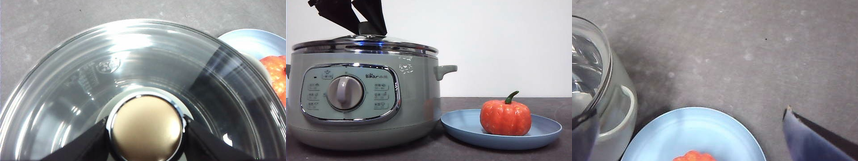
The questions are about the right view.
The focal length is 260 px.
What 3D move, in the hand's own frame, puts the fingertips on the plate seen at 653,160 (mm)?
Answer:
55 millimeters to the left, 194 millimeters down and 190 millimeters forward
